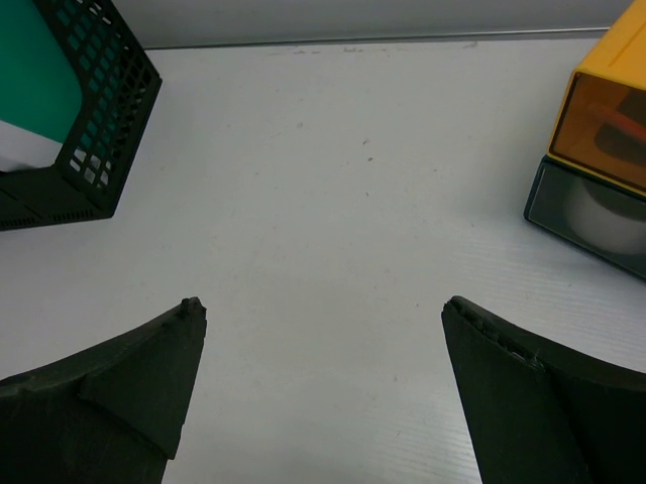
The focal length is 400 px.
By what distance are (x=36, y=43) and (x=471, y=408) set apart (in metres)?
0.503

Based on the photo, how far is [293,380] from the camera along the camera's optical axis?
318 millimetres

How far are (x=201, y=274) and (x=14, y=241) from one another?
0.884 feet

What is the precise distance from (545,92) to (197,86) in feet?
1.472

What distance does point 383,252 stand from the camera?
1.187ft

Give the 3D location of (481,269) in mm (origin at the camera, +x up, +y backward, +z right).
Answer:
(-21, -333, 130)

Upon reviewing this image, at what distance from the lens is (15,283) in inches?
17.25

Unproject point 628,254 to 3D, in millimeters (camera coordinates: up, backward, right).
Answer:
(-7, -292, 224)

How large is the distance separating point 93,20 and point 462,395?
0.554 m

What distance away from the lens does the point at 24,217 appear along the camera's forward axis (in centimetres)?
44.3

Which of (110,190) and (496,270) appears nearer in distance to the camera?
(496,270)

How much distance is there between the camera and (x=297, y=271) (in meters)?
0.370

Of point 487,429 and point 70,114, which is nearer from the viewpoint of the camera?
point 487,429

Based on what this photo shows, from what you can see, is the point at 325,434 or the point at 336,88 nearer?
the point at 325,434

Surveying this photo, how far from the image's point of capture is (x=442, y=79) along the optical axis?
46.4cm

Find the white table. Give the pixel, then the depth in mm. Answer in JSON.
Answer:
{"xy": [333, 151], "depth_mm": 440}

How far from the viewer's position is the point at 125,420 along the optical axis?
0.089 metres

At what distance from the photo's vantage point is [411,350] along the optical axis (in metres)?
0.311
